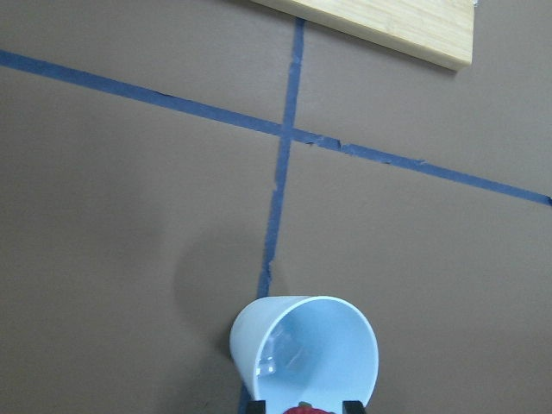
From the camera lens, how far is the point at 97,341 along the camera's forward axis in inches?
10.01

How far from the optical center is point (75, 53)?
0.262 m

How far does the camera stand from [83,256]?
255 mm

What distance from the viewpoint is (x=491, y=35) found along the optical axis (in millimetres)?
411

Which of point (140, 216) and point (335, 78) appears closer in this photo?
point (140, 216)

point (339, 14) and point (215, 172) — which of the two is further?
point (339, 14)

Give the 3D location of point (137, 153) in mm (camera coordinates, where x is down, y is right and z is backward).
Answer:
(-38, -94, -272)

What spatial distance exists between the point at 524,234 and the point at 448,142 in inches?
5.07

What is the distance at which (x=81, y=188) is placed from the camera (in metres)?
0.258

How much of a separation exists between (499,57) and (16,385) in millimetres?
498

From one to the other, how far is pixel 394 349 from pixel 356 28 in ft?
0.891

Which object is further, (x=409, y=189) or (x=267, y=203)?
(x=409, y=189)

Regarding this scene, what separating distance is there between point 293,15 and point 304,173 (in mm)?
128

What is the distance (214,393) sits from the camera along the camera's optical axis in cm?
27.8

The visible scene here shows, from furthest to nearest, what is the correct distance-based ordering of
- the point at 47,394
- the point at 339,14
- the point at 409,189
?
the point at 409,189
the point at 339,14
the point at 47,394

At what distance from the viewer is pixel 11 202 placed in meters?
0.243

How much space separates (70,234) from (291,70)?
20.2 cm

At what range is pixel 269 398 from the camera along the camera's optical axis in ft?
0.858

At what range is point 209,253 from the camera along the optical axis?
0.936 feet

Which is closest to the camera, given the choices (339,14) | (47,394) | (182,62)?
(47,394)

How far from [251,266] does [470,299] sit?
0.217 metres

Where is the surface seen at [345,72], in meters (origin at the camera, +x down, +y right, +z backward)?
(-0.116, 0.058, -0.340)

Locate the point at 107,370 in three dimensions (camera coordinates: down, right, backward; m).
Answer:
(0.103, -0.108, -0.255)
